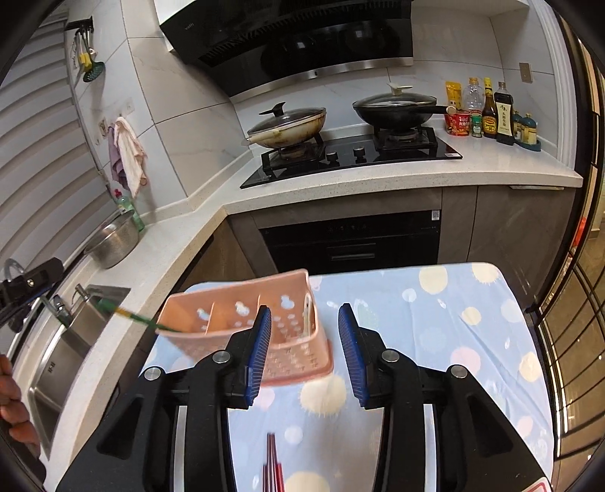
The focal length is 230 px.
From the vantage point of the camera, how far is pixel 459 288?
0.316m

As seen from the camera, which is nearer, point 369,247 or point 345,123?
point 369,247

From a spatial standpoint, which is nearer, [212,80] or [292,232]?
[292,232]

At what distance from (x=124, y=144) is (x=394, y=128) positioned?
968mm

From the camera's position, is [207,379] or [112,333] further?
[112,333]

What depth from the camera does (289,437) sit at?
0.226 meters

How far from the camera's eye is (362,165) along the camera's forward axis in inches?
26.05

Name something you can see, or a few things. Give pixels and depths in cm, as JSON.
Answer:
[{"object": "white spoon", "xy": [308, 314], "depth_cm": 26.3}]

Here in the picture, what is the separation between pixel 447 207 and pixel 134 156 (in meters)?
1.050

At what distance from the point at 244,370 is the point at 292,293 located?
189mm

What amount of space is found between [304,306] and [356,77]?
1061 millimetres

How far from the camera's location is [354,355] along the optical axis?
84 millimetres

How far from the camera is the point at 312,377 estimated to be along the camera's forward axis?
0.284m

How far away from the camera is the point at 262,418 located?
25.2cm

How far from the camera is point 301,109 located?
79.0 cm

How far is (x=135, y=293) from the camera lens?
46.2 centimetres

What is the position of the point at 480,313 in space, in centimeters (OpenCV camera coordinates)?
(26.9, 9.0, 27.5)

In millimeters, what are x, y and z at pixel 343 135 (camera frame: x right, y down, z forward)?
(189, -568, 1010)
